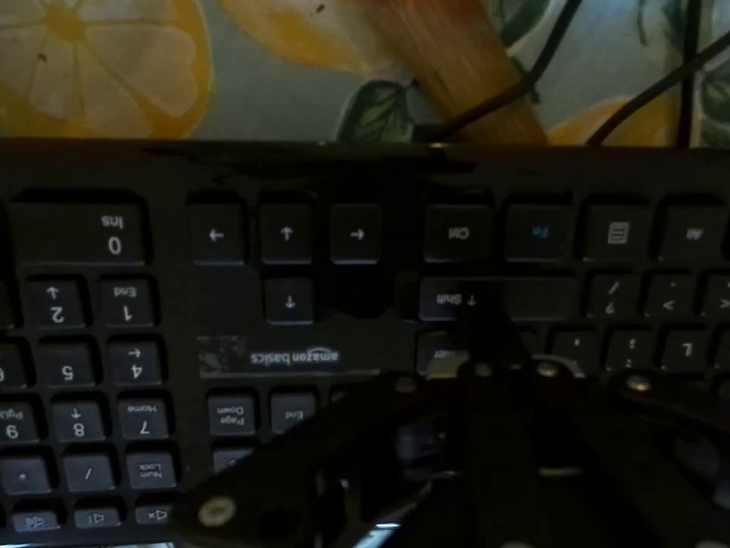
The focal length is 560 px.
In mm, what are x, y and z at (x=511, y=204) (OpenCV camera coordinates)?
(42, -20, 160)

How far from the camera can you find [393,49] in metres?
0.168

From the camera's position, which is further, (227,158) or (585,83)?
(585,83)

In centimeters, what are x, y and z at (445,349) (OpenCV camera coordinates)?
(2.6, 2.4, 17.5)

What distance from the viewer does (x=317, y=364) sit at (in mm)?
175

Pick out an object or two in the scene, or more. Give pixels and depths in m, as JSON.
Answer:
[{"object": "keyboard", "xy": [296, 357], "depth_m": 0.174}, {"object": "Enter key", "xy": [437, 352], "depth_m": 0.176}, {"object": "wooden handle", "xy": [465, 68], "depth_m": 0.165}]

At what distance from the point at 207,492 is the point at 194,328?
0.279 feet

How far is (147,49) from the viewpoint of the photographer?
16.6 cm

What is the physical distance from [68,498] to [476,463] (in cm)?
15.8

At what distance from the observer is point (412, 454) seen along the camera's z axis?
0.122 m

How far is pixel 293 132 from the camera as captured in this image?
179mm

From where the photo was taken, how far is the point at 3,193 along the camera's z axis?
15.1 centimetres

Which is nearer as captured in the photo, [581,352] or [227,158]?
[227,158]

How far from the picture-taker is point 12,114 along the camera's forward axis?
0.174m

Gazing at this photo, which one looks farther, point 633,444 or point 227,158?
point 227,158

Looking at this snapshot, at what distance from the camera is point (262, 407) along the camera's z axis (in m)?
0.180

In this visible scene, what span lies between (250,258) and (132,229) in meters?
0.032

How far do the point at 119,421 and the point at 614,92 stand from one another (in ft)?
0.614
